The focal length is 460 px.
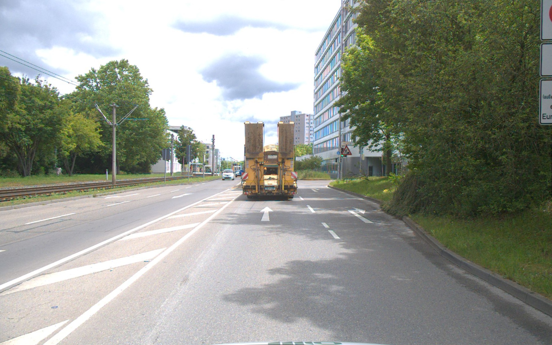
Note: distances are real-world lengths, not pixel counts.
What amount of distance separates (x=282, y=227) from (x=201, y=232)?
2189 millimetres

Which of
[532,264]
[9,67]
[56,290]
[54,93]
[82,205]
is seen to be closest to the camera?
[56,290]

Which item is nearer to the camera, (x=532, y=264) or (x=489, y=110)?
(x=532, y=264)

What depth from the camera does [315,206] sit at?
58.5 feet

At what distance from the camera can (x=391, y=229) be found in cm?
1178

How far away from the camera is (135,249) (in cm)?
855

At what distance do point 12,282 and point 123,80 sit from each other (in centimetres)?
6983

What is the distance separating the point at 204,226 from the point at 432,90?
6.36 metres

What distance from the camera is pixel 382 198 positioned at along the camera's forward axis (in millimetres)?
19609

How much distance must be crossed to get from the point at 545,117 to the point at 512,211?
189 inches

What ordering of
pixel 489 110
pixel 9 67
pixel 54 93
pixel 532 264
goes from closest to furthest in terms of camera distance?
pixel 532 264 < pixel 489 110 < pixel 9 67 < pixel 54 93

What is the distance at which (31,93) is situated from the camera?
39.0m

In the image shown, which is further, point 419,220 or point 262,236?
point 419,220

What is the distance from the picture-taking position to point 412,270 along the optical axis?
7.15m

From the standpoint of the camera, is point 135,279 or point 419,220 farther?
point 419,220

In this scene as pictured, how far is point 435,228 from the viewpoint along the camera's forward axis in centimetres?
1033

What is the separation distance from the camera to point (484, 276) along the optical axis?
6.82 meters

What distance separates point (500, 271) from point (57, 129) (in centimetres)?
4506

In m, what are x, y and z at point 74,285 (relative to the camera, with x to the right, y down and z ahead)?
(-2.65, 1.41, 5.96)

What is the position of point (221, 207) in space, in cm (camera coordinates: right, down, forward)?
(-217, 132, 1721)

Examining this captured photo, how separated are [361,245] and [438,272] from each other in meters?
2.33

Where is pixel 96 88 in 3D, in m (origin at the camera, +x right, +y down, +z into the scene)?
(-27.94, -11.78, 70.57)

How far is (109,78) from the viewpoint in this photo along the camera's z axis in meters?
72.5
